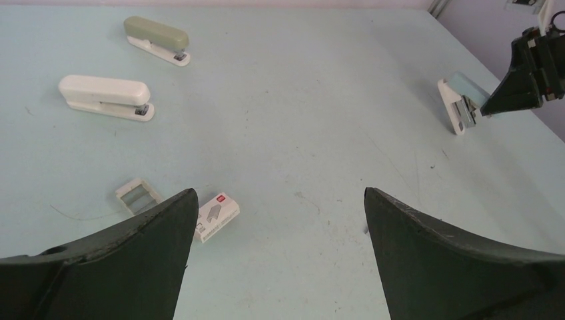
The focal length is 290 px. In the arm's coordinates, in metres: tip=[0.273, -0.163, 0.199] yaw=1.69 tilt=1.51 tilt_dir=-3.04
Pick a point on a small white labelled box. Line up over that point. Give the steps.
Small white labelled box: at (218, 211)
Spot straight below the gripper: (242, 281)
Gap right in the picture: about -0.033 m
Gap up in the picture: about 0.066 m
Picture right, in the arm's axes = (cos(yaw), sin(yaw)) = (cos(1.69), sin(1.69)) = (-0.119, 0.993)
Picture up, in the arm's axes = (-sin(yaw), cos(yaw)) = (-0.993, -0.119)
Move = gap right * picture right + gap up * picture up = -0.033 * (-0.119, 0.993) + 0.066 * (-0.993, -0.119) = (-0.062, -0.041) m
Target = tip + move = (0.273, -0.163) + (-0.062, -0.041) = (0.211, -0.204) m
Distance to move = sqrt((-0.062)^2 + (-0.041)^2) = 0.074 m
Lined up before moving (within 0.02 m)? 0.074 >= 0.02, so no
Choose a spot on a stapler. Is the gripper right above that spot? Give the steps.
Stapler: at (104, 96)
Spot straight below the gripper: (242, 281)
Gap right in the picture: about -0.188 m
Gap up in the picture: about 0.195 m
Picture right, in the arm's axes = (cos(yaw), sin(yaw)) = (cos(1.69), sin(1.69)) = (-0.119, 0.993)
Picture up, in the arm's axes = (-sin(yaw), cos(yaw)) = (-0.993, -0.119)
Move = gap right * picture right + gap up * picture up = -0.188 * (-0.119, 0.993) + 0.195 * (-0.993, -0.119) = (-0.171, -0.210) m
Target = tip + move = (0.273, -0.163) + (-0.171, -0.210) = (0.102, -0.373) m
Distance to move = sqrt((-0.171)^2 + (-0.210)^2) = 0.271 m
Lined up (within 0.02 m)? 0.271 >= 0.02, so no
